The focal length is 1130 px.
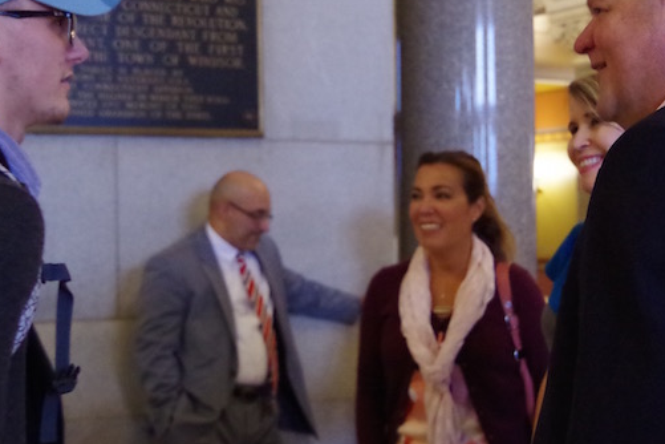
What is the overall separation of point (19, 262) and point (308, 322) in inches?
117

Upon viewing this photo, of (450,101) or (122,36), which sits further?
(450,101)

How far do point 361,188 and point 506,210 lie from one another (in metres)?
0.72

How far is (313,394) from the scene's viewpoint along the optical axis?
4482 mm

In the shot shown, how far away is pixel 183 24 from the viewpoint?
4.18 m

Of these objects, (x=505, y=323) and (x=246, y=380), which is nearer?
(x=505, y=323)

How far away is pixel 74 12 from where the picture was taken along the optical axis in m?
1.80

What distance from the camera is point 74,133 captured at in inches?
159

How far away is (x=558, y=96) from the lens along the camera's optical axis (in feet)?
73.9

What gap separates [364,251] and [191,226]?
709 mm

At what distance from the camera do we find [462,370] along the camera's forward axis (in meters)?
3.45

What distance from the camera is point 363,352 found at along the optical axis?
369 cm

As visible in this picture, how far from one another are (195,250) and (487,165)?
1.39 metres

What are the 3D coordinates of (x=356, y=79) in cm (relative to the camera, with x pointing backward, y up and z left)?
(-450, 57, -10)

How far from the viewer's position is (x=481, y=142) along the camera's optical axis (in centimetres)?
480

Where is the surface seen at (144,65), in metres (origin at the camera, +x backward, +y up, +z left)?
(-4.13, 0.56, 0.68)

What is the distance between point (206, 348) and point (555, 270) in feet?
4.86

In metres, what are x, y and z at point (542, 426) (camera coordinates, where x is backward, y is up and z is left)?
(-1.57, -0.28, -0.29)

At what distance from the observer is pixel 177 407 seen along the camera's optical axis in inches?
159

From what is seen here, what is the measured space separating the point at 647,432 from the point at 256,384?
296 cm

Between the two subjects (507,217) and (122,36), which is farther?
(507,217)
